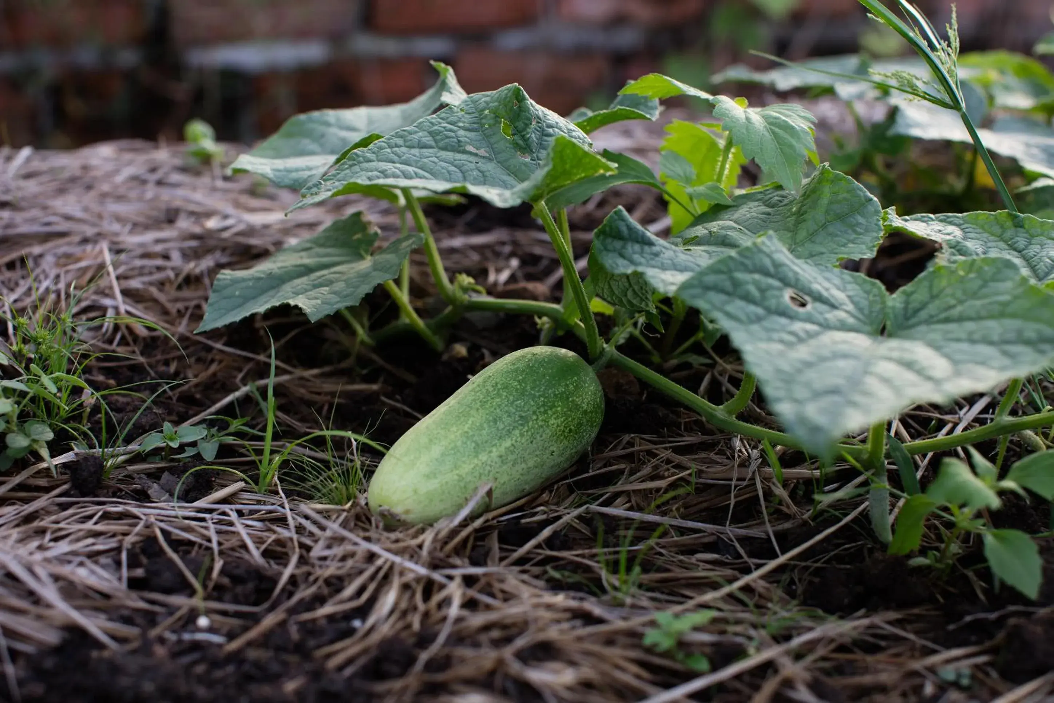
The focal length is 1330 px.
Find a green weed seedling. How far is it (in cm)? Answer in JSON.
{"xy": [673, 636], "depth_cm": 60.5}
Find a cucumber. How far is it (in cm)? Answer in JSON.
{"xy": [492, 437], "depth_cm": 70.3}
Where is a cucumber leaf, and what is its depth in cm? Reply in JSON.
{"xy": [462, 151], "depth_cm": 70.0}
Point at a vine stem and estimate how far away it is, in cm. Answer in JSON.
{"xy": [570, 278], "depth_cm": 72.2}
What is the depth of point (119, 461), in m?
0.736
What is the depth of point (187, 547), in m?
0.675
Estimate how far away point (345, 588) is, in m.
0.646
